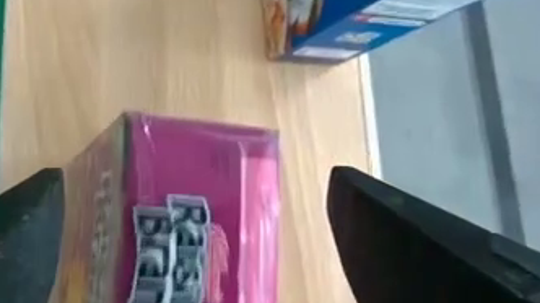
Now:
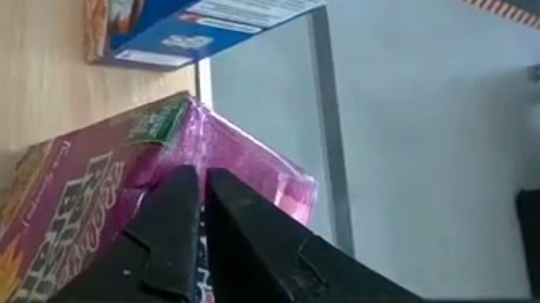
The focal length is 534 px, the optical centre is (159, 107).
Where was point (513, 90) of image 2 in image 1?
out of view
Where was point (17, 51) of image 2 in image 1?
[213, 55]
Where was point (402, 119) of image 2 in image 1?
out of view
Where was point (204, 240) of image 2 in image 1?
on the gripper
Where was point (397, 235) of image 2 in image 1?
out of view
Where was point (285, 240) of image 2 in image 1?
on the gripper
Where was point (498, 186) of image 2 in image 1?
out of view
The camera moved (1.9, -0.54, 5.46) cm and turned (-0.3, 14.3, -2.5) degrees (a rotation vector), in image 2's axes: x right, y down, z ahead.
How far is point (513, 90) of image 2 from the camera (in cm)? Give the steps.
In image 1: out of view, so can't triangulate
Depth ≈ 220.5 cm
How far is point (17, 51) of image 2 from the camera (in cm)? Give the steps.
In image 1: (213, 55)
Lens distortion: small
Without the rotation = (213, 55) rotated by (0.3, -14.3, 2.5) degrees = (81, 51)
Parallax in x = 81 − 17 = 64 px
Pixels from centre = 81 − 159 = -78 px
Depth = (focal length × move right − pixels from centre × move ahead) ÷ parallax = (534 × 1.9 − (-78) × 5.46) ÷ 64 = (1014.6 − (-425.88)) ÷ 64 = 1440.48 ÷ 64 = 22.5 cm
